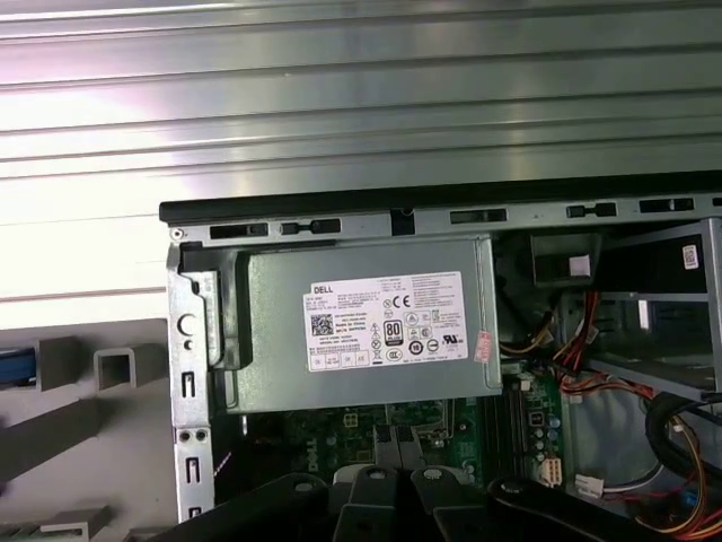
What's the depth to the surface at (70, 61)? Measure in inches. approximately 14.9 inches
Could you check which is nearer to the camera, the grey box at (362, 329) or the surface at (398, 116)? the grey box at (362, 329)
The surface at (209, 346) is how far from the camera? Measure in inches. approximately 7.9 inches
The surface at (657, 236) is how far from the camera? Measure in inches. approximately 10.1 inches
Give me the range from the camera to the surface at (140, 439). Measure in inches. approximately 14.2 inches
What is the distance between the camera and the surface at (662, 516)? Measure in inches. approximately 14.1 inches
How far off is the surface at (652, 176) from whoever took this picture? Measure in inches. approximately 8.4 inches
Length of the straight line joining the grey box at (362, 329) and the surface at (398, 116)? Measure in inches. approximately 9.2 inches
